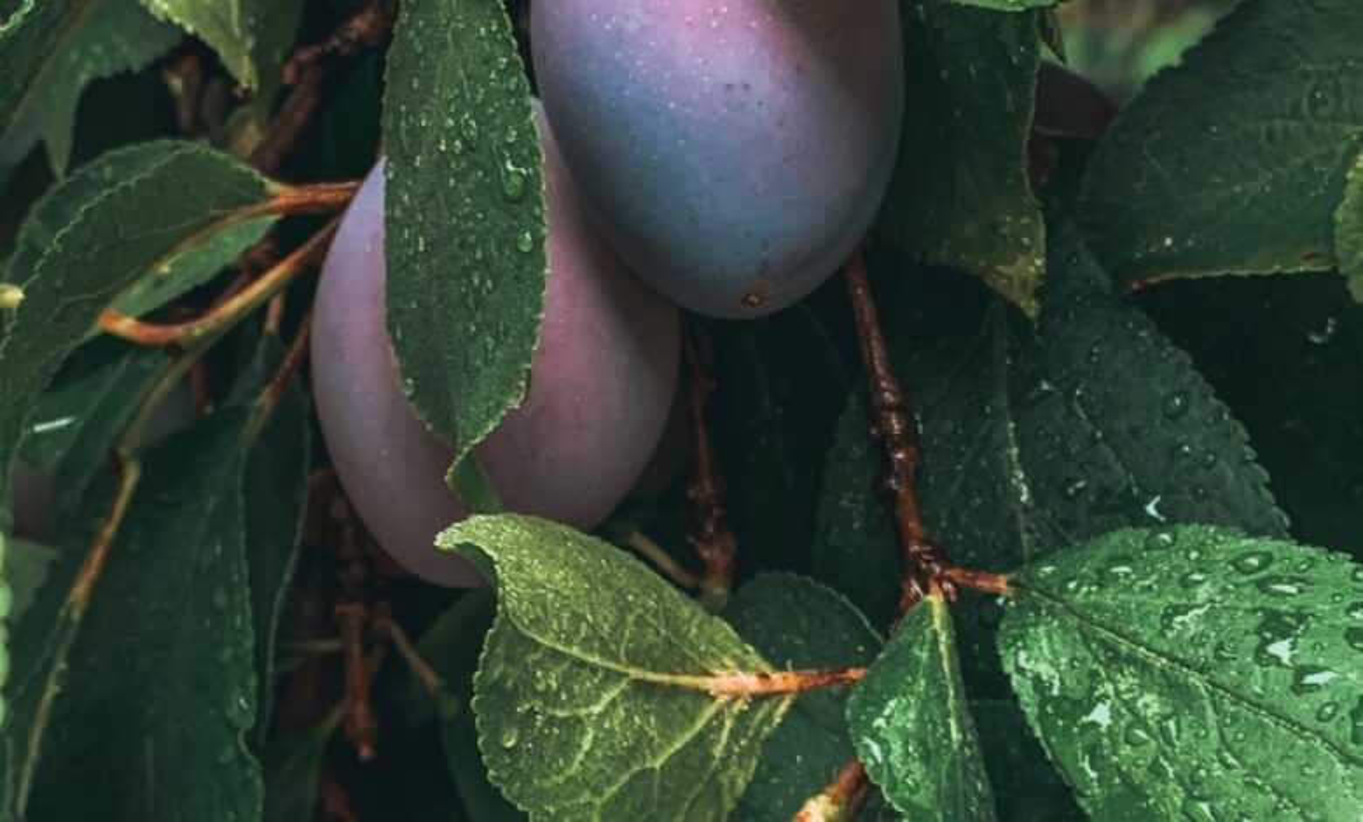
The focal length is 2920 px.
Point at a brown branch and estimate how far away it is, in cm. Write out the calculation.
Pixel: (893, 443)
Edges: (855, 254), (925, 593)
Apparent size = sqrt((925 - 855)^2 + (593 - 254)^2) = 346 px
Real size ≈ 4.0 cm
Distance from the camera = focal length * real size / apparent size = 2920 * 4.0 / 346 = 33.8 cm
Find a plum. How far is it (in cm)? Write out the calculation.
Pixel: (539, 438)
Edges: (322, 431), (678, 343)
Apparent size = sqrt((678 - 322)^2 + (431 - 343)^2) = 367 px
Real size ≈ 4.2 cm
Distance from the camera = focal length * real size / apparent size = 2920 * 4.2 / 367 = 33.4 cm
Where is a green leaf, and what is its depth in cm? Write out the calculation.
Pixel: (1035, 445)
Edges: (820, 544), (1192, 371)
Apparent size = sqrt((1192 - 820)^2 + (544 - 371)^2) = 410 px
Real size ≈ 4.7 cm
Distance from the camera = focal length * real size / apparent size = 2920 * 4.7 / 410 = 33.5 cm
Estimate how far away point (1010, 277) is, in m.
0.321
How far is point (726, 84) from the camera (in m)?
0.306
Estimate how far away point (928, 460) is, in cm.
33.9
